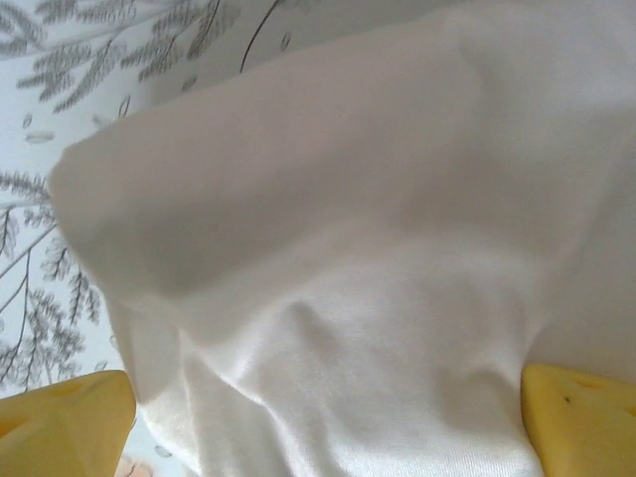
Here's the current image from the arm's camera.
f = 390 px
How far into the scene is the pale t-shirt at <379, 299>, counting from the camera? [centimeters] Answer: Approximately 9.6 centimeters.
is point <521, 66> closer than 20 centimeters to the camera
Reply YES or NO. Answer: YES.
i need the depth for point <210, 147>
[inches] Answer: Approximately 4.1 inches.
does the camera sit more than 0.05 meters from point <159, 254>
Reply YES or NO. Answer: YES.
